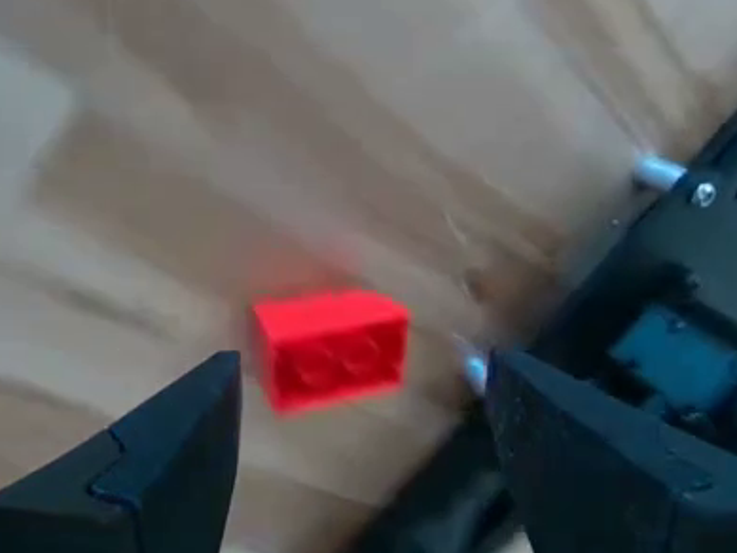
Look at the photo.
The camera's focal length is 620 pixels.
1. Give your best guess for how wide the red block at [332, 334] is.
It's about 2.0 inches across.
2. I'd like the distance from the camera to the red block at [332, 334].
I'd say 7.9 inches.
